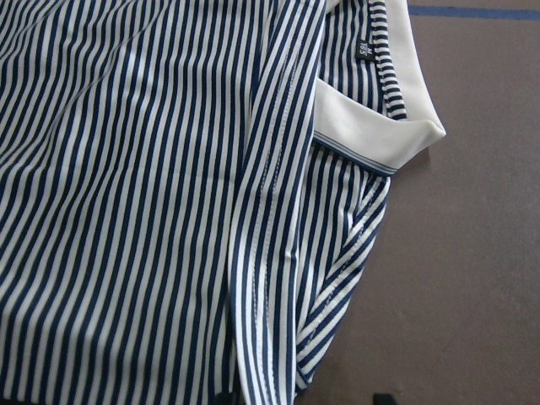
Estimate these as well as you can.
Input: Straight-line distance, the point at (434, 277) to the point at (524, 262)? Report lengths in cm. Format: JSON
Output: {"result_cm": 5.3}
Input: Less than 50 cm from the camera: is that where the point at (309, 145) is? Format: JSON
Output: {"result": true}
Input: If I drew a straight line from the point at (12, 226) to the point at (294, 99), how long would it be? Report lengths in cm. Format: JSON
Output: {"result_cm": 16.7}
